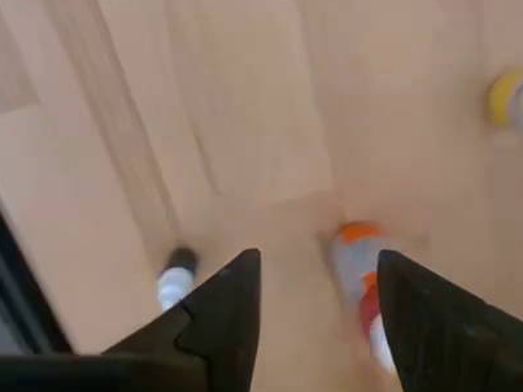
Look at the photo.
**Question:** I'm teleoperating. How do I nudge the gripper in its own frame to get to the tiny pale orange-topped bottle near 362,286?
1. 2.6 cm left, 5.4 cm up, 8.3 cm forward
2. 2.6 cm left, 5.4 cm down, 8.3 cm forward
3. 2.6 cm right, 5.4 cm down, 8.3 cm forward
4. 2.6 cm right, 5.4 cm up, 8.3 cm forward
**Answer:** 3.

